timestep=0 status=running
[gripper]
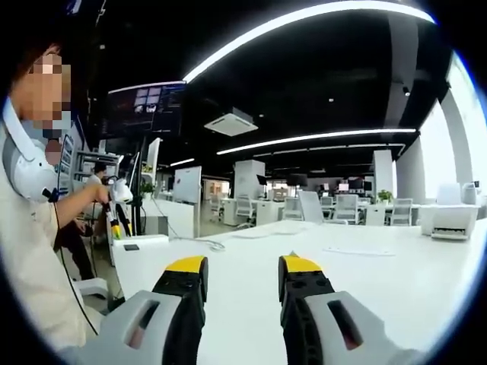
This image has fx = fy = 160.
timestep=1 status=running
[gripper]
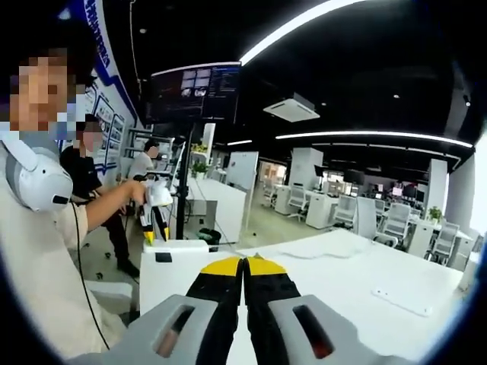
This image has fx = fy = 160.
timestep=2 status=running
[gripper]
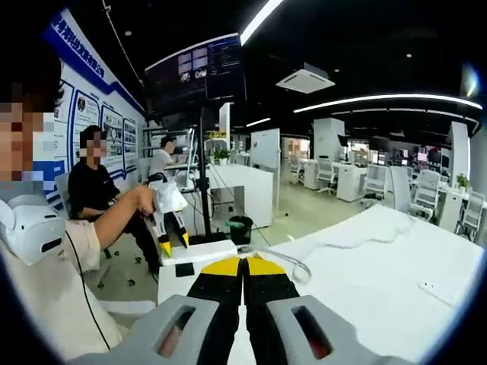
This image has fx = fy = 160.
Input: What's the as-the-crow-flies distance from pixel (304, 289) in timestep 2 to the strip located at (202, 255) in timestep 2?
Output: 0.29 meters
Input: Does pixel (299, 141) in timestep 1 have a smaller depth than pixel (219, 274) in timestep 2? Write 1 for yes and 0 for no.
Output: 0
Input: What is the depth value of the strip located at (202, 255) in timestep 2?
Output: 0.41 meters
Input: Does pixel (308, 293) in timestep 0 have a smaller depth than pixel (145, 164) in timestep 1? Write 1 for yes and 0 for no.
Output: 1
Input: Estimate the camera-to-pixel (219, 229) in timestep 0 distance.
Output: 3.96 meters
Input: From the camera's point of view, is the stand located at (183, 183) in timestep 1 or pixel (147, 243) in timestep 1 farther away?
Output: the stand located at (183, 183) in timestep 1
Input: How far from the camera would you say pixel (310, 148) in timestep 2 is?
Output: 5.01 meters
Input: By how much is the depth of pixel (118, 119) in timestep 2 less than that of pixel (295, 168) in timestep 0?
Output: 2.94 meters
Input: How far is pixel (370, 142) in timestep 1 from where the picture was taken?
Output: 3.68 meters
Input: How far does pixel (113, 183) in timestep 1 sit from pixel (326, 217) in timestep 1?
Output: 5.19 meters
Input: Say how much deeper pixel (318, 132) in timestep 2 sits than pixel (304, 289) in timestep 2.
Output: 4.59 meters
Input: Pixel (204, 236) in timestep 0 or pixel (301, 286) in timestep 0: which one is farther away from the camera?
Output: pixel (204, 236) in timestep 0
